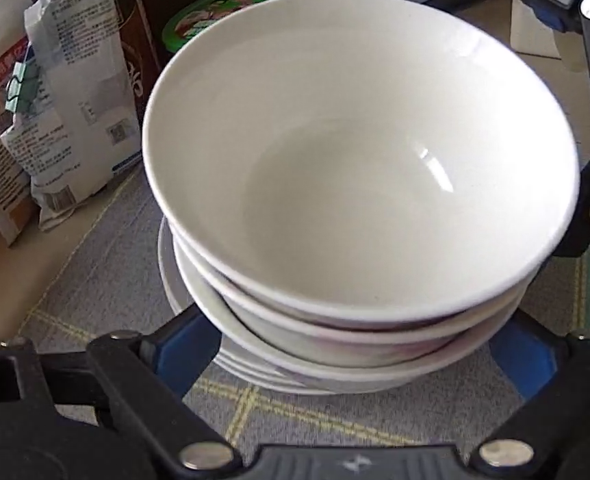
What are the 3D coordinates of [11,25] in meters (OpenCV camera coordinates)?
(-0.217, -0.150, 0.315)

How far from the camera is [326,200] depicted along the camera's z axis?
15.7cm

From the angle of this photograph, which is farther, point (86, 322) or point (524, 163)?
point (86, 322)

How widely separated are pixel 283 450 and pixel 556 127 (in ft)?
0.334

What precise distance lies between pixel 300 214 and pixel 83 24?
0.256m

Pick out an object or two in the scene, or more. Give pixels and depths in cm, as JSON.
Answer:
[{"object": "grey checked mat", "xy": [109, 273], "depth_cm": 31.2}]

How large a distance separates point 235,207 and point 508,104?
0.083 meters

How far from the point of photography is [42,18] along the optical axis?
28.4 centimetres

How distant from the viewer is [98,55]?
0.322 m

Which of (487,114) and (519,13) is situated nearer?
(487,114)

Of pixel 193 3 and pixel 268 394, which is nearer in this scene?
pixel 268 394

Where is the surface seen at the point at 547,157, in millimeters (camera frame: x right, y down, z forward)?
(65, -20, 119)

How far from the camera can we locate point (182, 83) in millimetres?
123

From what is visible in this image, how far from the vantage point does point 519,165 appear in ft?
0.439

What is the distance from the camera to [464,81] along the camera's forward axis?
144mm

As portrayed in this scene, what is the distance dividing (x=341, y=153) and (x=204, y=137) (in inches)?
1.94

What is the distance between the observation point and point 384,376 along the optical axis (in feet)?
0.357

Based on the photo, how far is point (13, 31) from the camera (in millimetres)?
317
